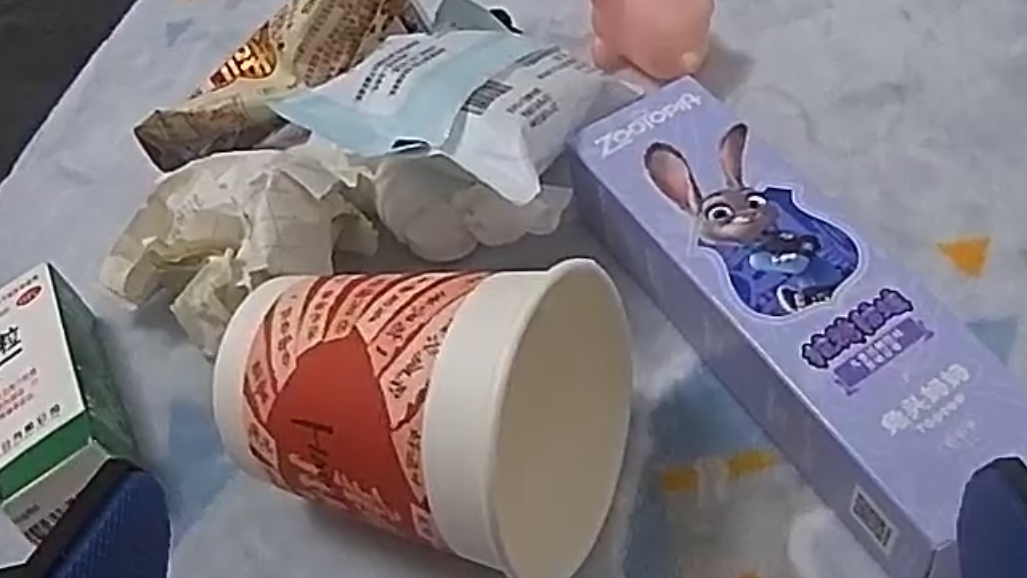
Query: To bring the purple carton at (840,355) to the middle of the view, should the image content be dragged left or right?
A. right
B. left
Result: B
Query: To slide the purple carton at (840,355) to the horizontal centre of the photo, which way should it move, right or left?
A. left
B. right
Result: A
